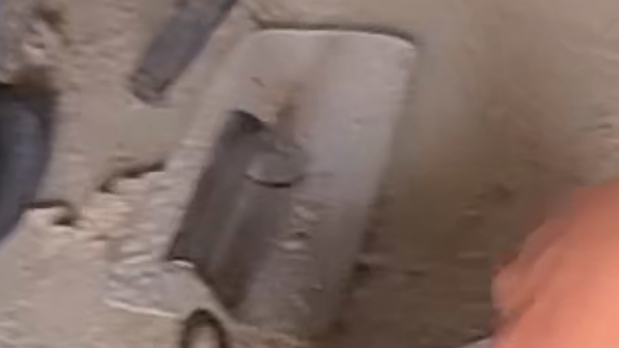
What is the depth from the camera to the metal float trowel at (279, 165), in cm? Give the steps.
Edge pixels: (333, 29), (243, 323)
Real span across the line of sight ≈ 18.9 cm
Apparent span = √((333 - 243)² + (323 - 29)²) = 307 px
Focal length ≈ 1140 px
Depth = focal length · real span / apparent span = 1140 · 18.9 / 307 = 70.2 cm
